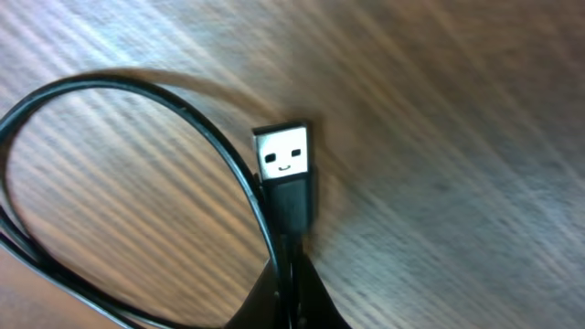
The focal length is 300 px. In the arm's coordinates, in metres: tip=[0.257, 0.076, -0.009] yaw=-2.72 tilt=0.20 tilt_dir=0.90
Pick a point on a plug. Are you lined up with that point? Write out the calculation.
Plug: at (281, 140)
Where the gripper would land: (293, 255)
Error right in the image: about -0.002 m
Error up in the image: about 0.047 m
Image right, in the arm's axes = (cos(yaw), sin(yaw)) = (cos(-2.72), sin(-2.72)) = (-0.912, -0.409)
Image up, in the arm's axes = (-sin(yaw), cos(yaw)) = (0.409, -0.912)
Move = error right * image right + error up * image up = -0.002 * (-0.912, -0.409) + 0.047 * (0.409, -0.912) = (0.021, -0.042) m
Goal = tip + move = (0.257, 0.076) + (0.021, -0.042) = (0.278, 0.034) m
Length of the move = sqrt(0.021^2 + (-0.042)^2) = 0.047 m
Lined up (within 0.02 m)? 0.047 >= 0.02, so no
